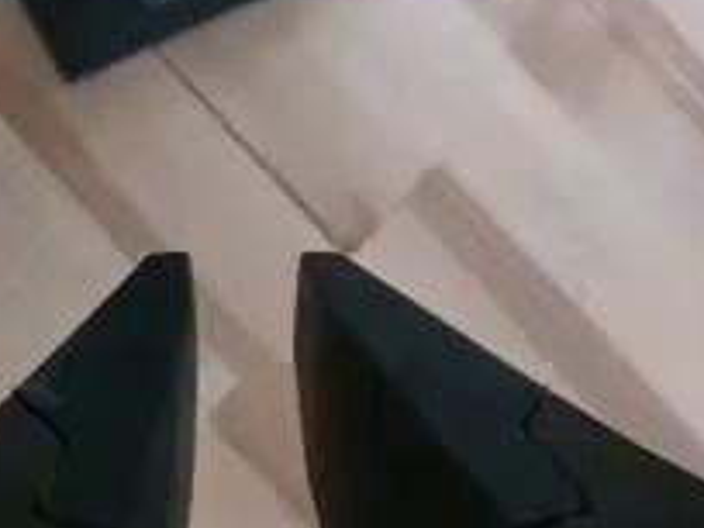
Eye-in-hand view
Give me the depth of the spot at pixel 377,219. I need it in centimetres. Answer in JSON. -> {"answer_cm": 30.4}
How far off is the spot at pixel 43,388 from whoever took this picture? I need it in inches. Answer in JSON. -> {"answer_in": 2.9}
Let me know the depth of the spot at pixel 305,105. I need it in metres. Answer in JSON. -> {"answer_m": 0.302}
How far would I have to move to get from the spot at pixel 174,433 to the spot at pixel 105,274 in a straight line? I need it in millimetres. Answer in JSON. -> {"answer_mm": 196}
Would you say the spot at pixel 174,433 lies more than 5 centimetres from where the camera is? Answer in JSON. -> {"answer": true}
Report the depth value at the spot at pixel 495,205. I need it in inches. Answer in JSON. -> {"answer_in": 12.7}
